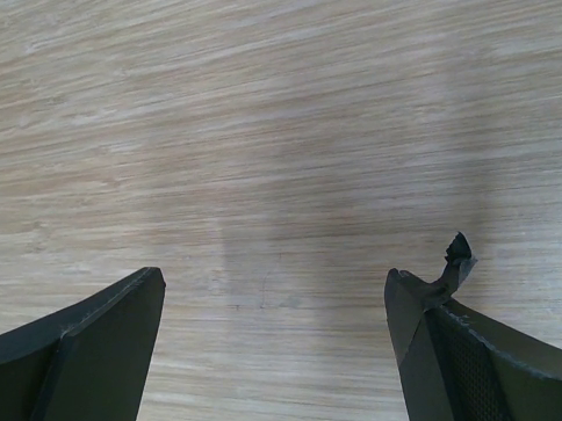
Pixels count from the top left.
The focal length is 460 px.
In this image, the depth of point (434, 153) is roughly 162 mm.
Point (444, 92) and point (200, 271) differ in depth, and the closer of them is point (444, 92).
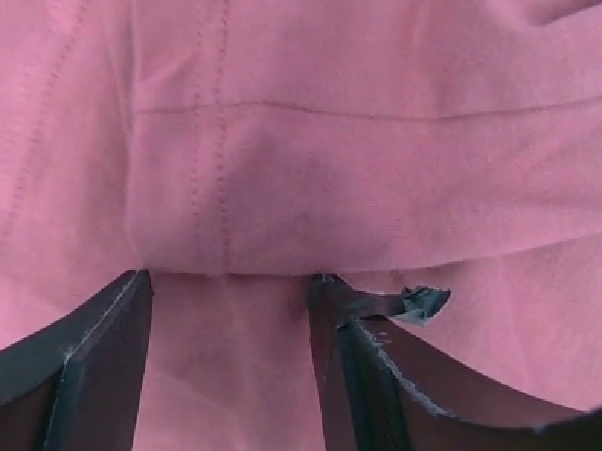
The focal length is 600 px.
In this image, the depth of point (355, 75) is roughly 145 mm.
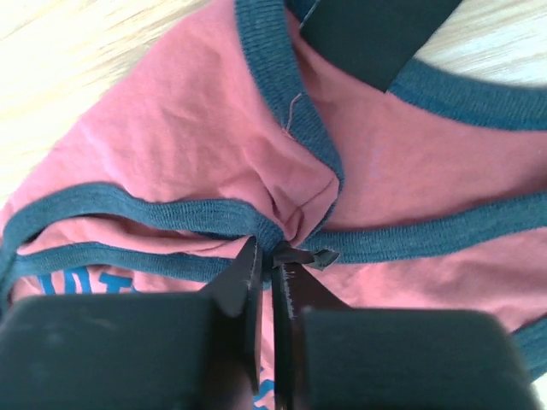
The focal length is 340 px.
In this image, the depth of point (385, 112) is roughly 125 mm.
